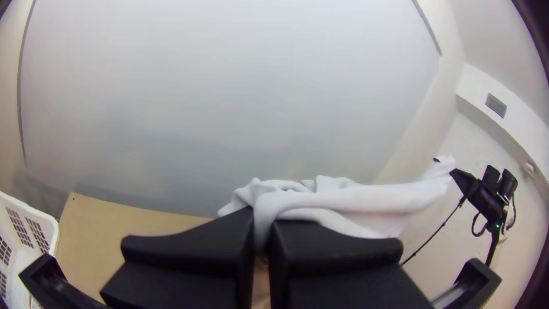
camera range to pixel (372, 50): 24.2 inches.
pixel (140, 195) / pixel (372, 50) distance: 42.2 inches.
range offset pixel (240, 119) behind pixel (177, 86): 4.9 inches.
pixel (146, 121) z-depth: 20.3 inches.
estimated depth of pixel (238, 60): 20.2 inches.
